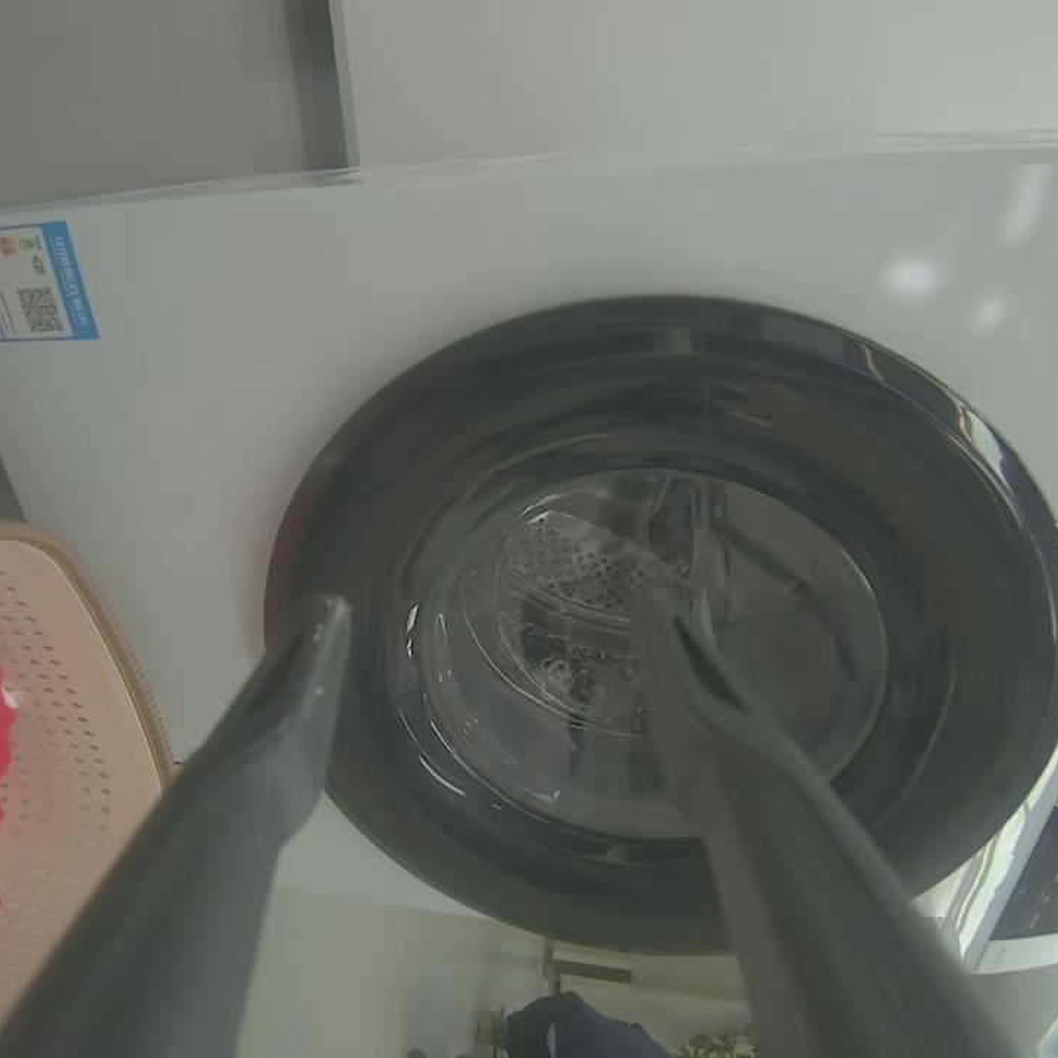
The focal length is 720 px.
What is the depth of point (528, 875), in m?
0.53
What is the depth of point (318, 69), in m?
0.99
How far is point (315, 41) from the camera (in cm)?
97.5
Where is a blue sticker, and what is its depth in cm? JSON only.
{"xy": [8, 269], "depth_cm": 43.7}
